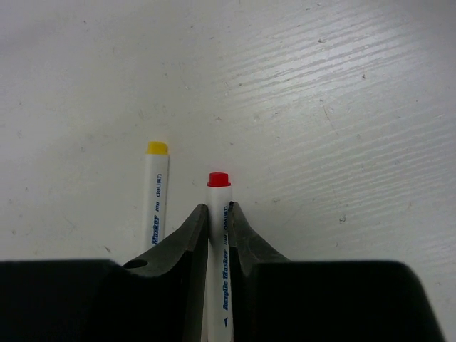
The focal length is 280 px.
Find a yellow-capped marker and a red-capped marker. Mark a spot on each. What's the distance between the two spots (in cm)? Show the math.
Yellow-capped marker: pixel (155, 192), depth ≈ 15.4 cm
Red-capped marker: pixel (219, 179), depth ≈ 15.0 cm
Offset across the image ≈ 3.6 cm
Depth offset = 15.4 - 15.0 = 0.4 cm
Total distance = √(offset across the image² + depth offset²) = √(3.6² + 0.4²) = 3.6 cm
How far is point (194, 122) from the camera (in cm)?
15.2
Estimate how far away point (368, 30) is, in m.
0.135
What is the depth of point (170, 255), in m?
0.081
